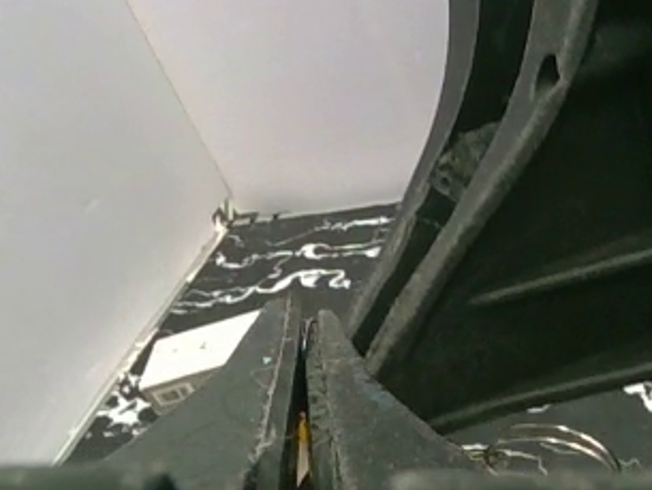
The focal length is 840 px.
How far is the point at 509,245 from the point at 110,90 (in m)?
0.682

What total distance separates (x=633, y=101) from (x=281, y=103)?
2.204 feet

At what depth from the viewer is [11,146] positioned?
2.258 feet

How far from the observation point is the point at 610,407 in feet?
1.573

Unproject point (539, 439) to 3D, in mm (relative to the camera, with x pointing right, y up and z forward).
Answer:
(121, -110, 480)

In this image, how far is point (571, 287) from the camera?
0.166 m

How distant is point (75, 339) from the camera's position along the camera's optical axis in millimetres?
722

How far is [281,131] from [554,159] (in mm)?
689

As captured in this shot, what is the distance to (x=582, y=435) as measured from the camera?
1.540 ft

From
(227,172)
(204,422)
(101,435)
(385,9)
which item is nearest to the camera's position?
(204,422)

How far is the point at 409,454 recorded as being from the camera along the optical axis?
8.4 centimetres

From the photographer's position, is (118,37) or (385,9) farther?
(118,37)

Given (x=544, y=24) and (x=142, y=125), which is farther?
(x=142, y=125)

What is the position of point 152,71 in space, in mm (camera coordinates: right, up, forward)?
(-174, 174, 836)

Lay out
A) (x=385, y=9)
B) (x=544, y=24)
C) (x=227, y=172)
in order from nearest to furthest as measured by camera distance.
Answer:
(x=544, y=24), (x=385, y=9), (x=227, y=172)

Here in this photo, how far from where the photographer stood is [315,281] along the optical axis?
0.714 meters

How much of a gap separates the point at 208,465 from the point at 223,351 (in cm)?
54.8

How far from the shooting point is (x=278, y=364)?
114 millimetres

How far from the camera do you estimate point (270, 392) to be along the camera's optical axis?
0.103 m

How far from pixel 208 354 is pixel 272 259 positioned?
0.165 m

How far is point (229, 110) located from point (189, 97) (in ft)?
0.155

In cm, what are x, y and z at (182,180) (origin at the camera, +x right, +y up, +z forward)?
(-14.7, 6.6, 86.1)

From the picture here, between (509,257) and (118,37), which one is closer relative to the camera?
(509,257)
